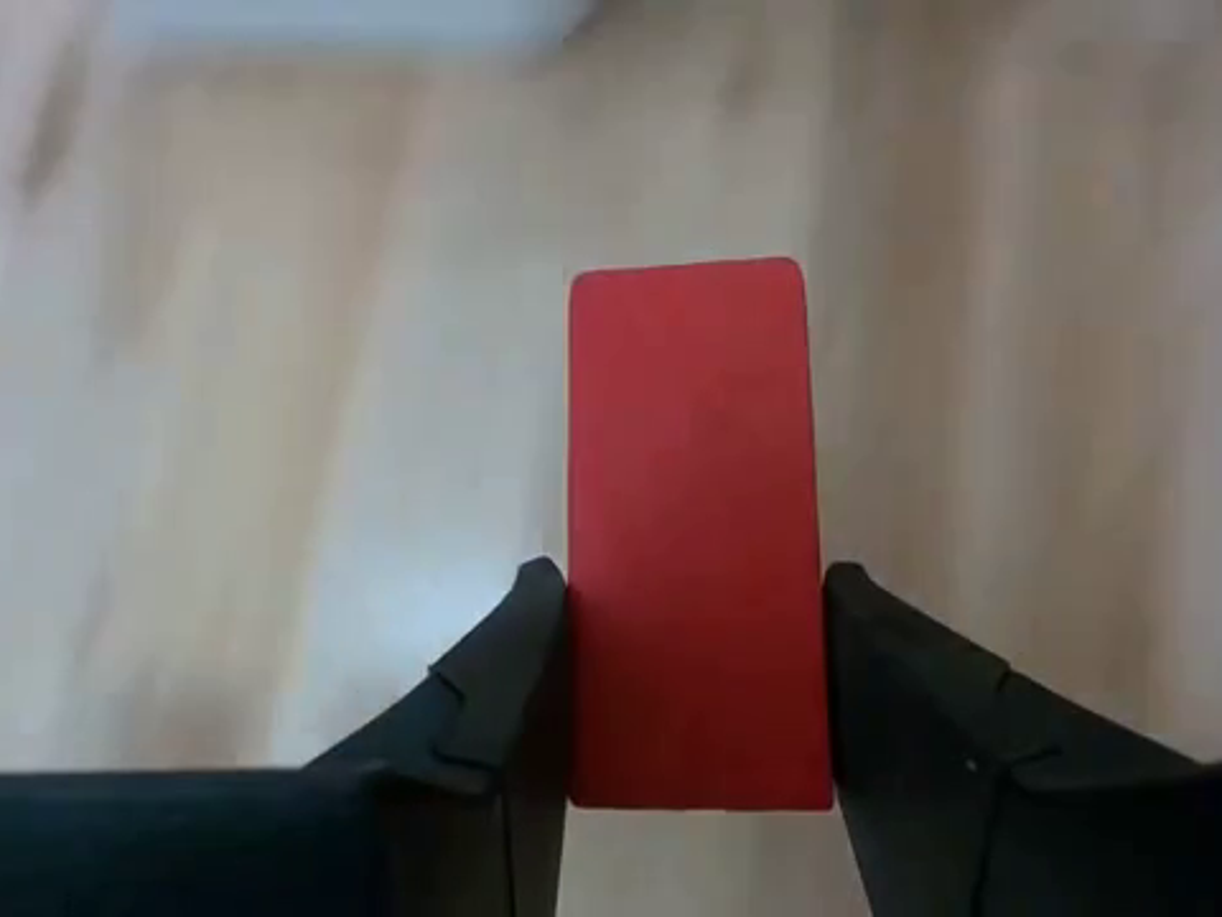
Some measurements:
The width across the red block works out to 2.9 centimeters.
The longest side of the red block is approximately 6.3 centimeters.
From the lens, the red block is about 9.4 centimeters away.
